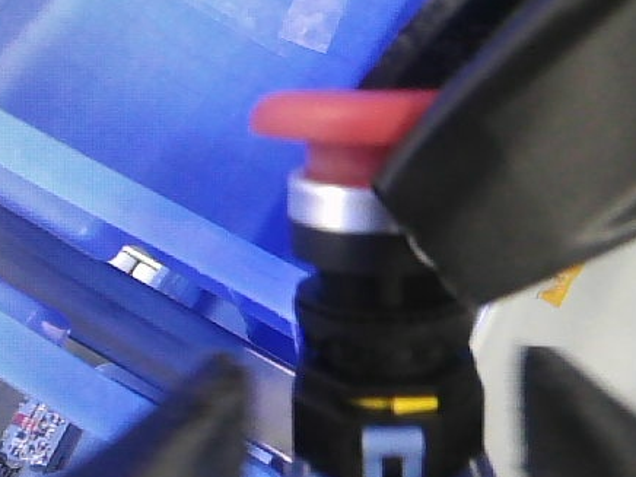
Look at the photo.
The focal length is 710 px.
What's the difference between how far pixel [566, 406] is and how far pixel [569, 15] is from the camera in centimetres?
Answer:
2.5 centimetres
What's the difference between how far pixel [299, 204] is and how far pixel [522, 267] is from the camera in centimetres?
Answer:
2.3 centimetres
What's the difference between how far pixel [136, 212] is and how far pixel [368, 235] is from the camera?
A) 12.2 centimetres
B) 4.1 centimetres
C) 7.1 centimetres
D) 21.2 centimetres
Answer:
A) 12.2 centimetres
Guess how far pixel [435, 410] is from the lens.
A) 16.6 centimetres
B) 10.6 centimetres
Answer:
B) 10.6 centimetres
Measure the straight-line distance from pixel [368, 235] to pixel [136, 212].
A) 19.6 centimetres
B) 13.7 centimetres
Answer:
B) 13.7 centimetres
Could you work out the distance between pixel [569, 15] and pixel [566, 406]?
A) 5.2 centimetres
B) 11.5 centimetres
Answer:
A) 5.2 centimetres
